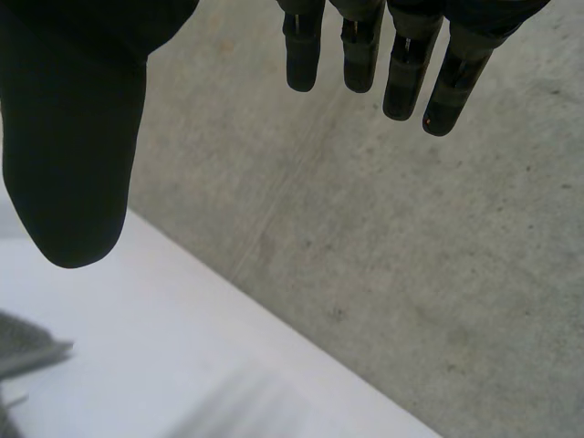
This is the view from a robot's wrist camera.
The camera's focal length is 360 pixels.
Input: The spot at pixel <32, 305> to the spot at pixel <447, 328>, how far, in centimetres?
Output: 59.1 cm.
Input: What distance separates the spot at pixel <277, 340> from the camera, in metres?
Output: 0.602 m.
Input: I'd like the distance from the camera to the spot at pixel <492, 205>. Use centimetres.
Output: 57.9 cm.
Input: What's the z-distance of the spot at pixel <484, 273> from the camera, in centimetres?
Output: 58.1 cm.
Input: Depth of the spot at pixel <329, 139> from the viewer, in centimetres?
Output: 66.3 cm.
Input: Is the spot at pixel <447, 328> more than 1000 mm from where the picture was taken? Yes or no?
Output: No.
